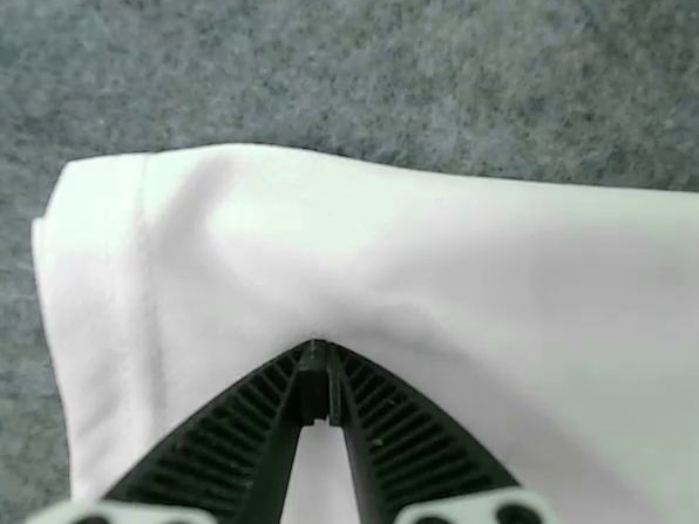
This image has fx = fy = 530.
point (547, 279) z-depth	11.1 centimetres.
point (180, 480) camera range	8.1 centimetres.
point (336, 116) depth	11.3 centimetres.
